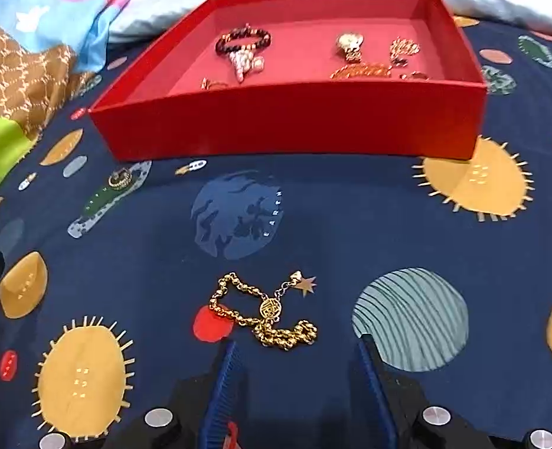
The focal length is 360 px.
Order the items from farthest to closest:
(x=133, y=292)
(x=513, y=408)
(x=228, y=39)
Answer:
(x=228, y=39) > (x=133, y=292) > (x=513, y=408)

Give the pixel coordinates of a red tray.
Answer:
(294, 121)

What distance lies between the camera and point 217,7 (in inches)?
14.43

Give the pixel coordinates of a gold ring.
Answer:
[118, 181]

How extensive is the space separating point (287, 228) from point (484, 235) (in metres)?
0.10

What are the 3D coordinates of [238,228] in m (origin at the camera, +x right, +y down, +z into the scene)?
(-0.019, 0.002, 0.191)

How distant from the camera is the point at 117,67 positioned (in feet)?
1.37

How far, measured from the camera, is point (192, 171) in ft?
0.75

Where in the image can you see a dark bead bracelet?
(244, 38)

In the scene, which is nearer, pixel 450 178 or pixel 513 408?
pixel 513 408

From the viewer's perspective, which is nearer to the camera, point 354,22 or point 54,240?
point 54,240

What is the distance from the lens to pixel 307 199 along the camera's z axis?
0.19m

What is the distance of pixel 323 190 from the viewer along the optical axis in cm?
19.5

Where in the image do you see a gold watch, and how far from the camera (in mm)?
(350, 45), 279 mm

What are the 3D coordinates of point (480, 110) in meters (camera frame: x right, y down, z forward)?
(0.103, -0.061, 0.161)

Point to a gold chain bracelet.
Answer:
(264, 313)

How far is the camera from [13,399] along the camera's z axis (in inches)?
5.98

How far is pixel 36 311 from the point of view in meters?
0.19

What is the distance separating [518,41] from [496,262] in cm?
29.2

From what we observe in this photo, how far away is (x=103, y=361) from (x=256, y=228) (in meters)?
0.10

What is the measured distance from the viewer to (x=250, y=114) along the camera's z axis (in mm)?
199

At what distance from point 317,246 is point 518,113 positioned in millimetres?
180
